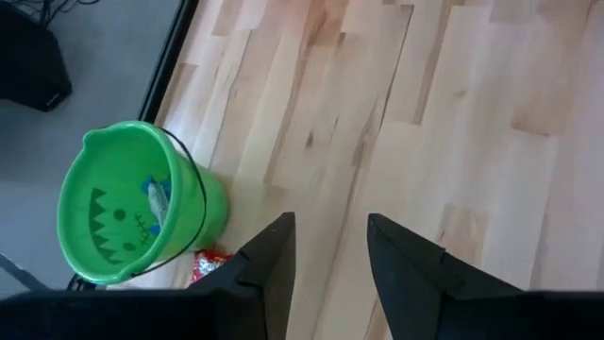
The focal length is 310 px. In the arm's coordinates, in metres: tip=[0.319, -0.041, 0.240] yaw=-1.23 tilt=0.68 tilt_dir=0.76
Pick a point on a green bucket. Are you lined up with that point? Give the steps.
Green bucket: pixel (114, 240)
Spot straight below the gripper: (385, 246)
Error right in the picture: about -0.310 m
Error up in the picture: about 0.007 m
Picture right, in the arm's axes = (cos(yaw), sin(yaw)) = (cos(-1.23), sin(-1.23)) = (0.334, -0.942)
Picture up, in the arm's axes = (-sin(yaw), cos(yaw)) = (0.942, 0.334)
Move = error right * picture right + error up * picture up = -0.310 * (0.334, -0.942) + 0.007 * (0.942, 0.334) = (-0.097, 0.294) m
Goal = tip + move = (0.319, -0.041) + (-0.097, 0.294) = (0.222, 0.253) m
Length of the move = sqrt((-0.097)^2 + 0.294^2) = 0.310 m
Lined up (within 0.02 m)? 0.310 >= 0.02, so no
